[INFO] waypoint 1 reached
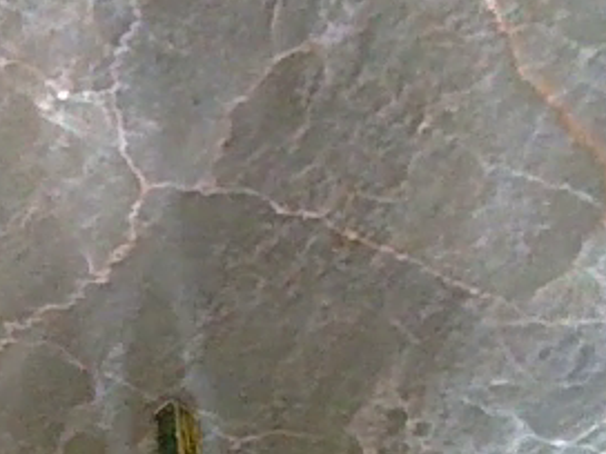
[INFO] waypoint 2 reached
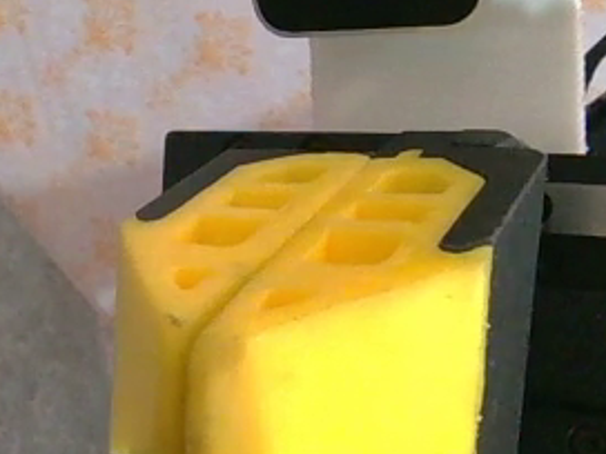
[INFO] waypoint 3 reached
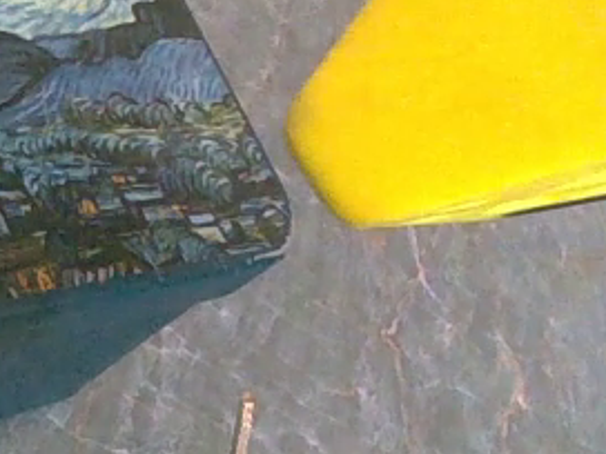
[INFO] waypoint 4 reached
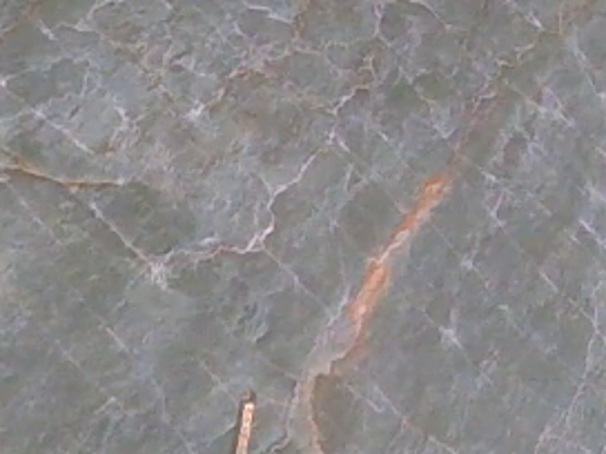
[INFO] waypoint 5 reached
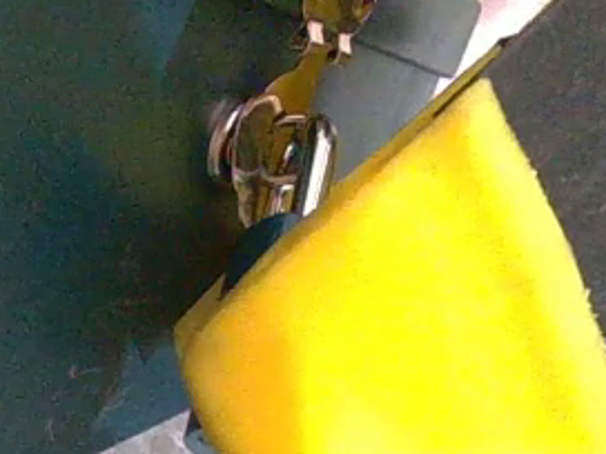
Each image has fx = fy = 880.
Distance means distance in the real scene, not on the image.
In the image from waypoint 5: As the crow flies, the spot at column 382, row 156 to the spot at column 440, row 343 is 0.019 metres.
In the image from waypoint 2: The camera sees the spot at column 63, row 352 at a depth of 0.663 metres.
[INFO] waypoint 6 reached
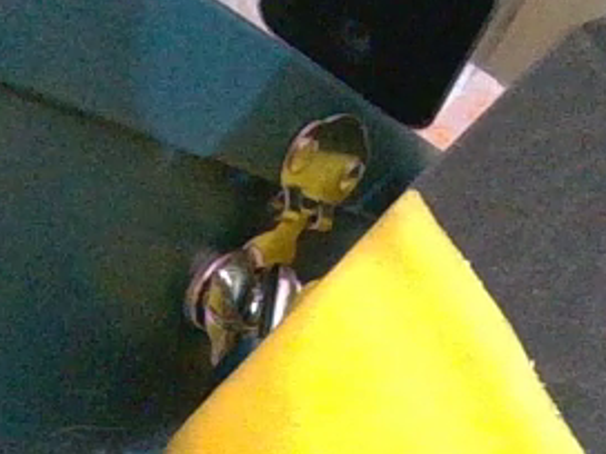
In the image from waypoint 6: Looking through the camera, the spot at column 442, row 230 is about 0.089 metres away.
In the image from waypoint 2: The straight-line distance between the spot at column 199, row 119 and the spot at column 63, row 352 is 0.221 metres.
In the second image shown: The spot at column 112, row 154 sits 0.744 metres from the camera.
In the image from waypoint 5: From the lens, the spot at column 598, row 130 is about 0.082 metres away.
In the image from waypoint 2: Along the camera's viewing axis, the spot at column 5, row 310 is 0.634 metres out.
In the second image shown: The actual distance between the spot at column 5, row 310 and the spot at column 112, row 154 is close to 0.176 metres.
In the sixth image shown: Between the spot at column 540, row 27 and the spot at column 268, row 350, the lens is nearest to the spot at column 268, row 350.
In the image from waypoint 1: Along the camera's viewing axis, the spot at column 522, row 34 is 0.080 metres out.
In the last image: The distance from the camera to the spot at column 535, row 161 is 0.093 metres.
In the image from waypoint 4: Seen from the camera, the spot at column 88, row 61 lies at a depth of 0.185 metres.
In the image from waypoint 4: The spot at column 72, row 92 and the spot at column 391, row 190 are 0.083 metres apart.
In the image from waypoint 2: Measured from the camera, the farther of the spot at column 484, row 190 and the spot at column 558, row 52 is the spot at column 558, row 52.
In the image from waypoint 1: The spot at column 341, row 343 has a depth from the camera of 0.084 metres.
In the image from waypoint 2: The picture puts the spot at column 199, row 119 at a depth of 0.727 metres.
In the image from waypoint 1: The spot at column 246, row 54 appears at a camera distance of 0.079 metres.
